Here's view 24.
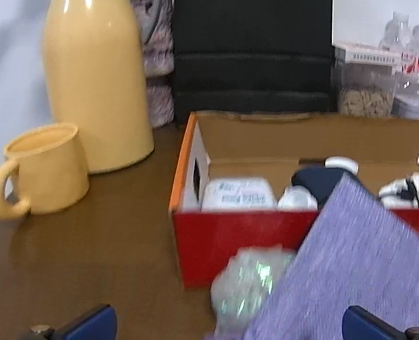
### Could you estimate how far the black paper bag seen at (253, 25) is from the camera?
Roughly 0.534 metres

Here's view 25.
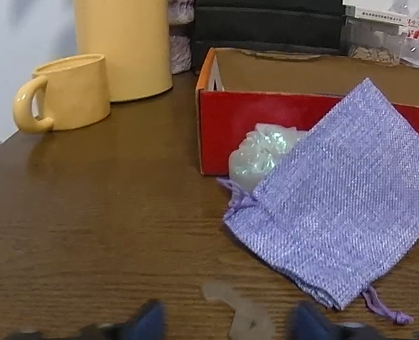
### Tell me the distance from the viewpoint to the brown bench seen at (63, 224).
Roughly 0.236 metres

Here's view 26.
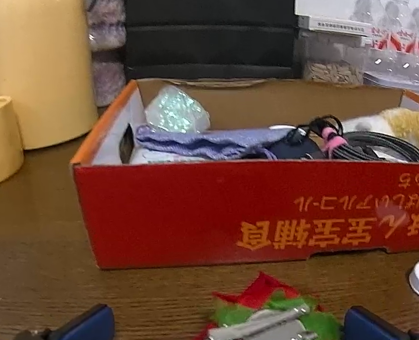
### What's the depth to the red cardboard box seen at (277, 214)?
Roughly 0.191 metres

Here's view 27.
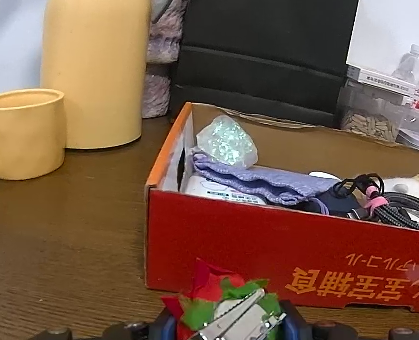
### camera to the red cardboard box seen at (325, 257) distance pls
Roughly 0.192 metres

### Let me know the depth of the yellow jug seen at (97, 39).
Roughly 0.371 metres

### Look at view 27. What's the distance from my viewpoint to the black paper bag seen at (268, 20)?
Roughly 0.502 metres

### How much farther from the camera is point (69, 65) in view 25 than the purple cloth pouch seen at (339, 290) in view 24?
0.257 metres

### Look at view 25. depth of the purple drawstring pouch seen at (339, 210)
Roughly 0.205 metres

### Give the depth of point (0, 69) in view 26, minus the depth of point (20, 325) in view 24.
0.129 metres

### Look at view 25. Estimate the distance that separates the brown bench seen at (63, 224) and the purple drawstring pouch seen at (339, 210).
Roughly 0.187 metres

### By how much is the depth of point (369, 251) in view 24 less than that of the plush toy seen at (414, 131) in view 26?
0.102 metres

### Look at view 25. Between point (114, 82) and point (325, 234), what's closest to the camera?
Point (325, 234)

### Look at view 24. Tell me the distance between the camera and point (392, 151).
Roughly 0.437 metres

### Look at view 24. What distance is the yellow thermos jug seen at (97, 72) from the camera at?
Roughly 0.413 metres

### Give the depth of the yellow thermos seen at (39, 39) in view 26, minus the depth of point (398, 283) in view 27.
0.153 metres

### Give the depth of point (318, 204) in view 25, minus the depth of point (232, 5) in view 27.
-0.295 metres

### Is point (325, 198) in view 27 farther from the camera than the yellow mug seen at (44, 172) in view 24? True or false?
False

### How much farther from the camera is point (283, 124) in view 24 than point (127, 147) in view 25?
0.085 metres

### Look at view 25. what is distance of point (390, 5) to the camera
Roughly 0.623 metres

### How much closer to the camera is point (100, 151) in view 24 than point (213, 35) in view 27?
0.075 metres

